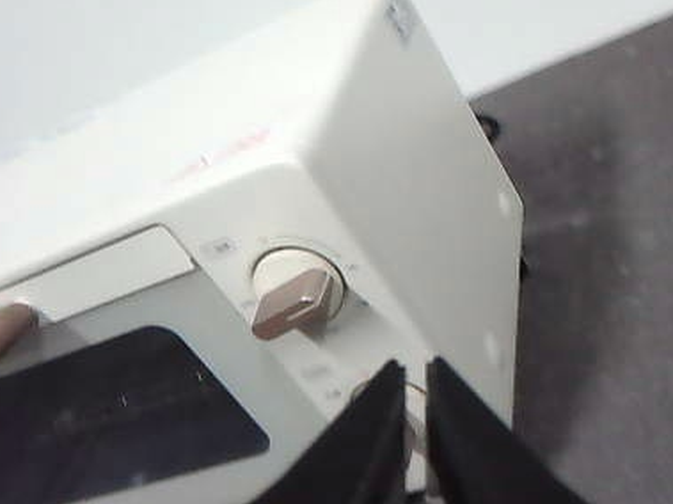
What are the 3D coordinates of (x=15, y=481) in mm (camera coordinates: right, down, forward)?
(-164, 118, 443)

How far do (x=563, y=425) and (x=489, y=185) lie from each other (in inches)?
5.53

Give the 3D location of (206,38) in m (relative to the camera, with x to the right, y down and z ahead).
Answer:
(-0.127, -0.211, 0.791)

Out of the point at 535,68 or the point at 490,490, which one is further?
the point at 535,68

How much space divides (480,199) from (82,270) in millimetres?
208

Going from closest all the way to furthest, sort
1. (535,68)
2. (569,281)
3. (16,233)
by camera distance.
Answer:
(16,233), (569,281), (535,68)

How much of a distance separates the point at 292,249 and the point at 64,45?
2.043ft

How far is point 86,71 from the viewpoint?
0.840 meters

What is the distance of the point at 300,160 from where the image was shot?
10.83 inches

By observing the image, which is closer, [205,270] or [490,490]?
[490,490]

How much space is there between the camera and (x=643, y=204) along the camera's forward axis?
19.21 inches

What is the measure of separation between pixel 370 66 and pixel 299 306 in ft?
0.396

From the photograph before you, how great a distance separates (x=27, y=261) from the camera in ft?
1.093

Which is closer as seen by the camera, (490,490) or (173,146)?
(490,490)

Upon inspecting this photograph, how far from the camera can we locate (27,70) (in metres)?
0.852

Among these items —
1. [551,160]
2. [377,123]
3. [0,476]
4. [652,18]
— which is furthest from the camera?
[652,18]

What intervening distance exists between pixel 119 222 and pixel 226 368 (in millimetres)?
81

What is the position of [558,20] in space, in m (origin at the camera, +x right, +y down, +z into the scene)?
(0.203, -0.213, 0.709)

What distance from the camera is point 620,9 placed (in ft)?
2.266

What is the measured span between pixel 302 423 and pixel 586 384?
0.481 feet

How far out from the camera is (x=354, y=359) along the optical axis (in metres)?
0.326

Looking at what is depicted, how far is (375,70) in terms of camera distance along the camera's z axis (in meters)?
0.355

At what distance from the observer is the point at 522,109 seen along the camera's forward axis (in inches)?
26.83
